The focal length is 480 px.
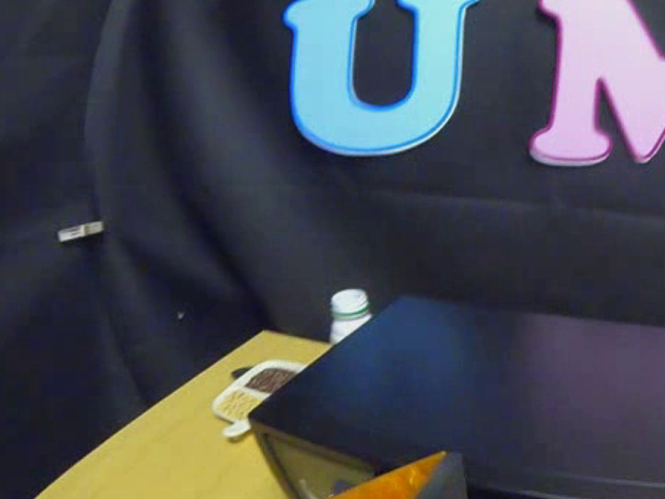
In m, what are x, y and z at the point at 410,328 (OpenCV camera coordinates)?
(0.062, 0.073, 0.390)

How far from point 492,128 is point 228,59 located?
1.749 ft

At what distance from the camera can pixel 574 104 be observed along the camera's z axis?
0.618 metres

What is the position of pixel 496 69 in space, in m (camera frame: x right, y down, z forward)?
(0.223, -0.317, 0.659)

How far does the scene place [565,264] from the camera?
68.3 cm

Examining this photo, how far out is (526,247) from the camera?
2.313ft

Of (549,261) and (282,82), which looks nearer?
(549,261)

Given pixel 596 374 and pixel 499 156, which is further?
pixel 499 156

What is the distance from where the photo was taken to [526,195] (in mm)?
685

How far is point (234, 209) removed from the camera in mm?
871

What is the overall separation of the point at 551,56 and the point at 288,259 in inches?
23.05

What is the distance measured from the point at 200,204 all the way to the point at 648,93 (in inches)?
31.06

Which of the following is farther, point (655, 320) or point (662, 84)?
point (655, 320)

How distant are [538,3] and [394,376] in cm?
64.7

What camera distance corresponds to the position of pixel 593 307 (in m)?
0.679

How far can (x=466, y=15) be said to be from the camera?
661 millimetres

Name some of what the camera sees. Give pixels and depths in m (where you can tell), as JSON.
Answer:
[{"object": "small white-capped bottle", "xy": [348, 310], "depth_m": 0.557}, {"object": "wooden table", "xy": [143, 477]}, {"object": "black toaster oven", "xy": [524, 407], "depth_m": 0.259}]

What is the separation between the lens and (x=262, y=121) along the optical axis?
857 mm
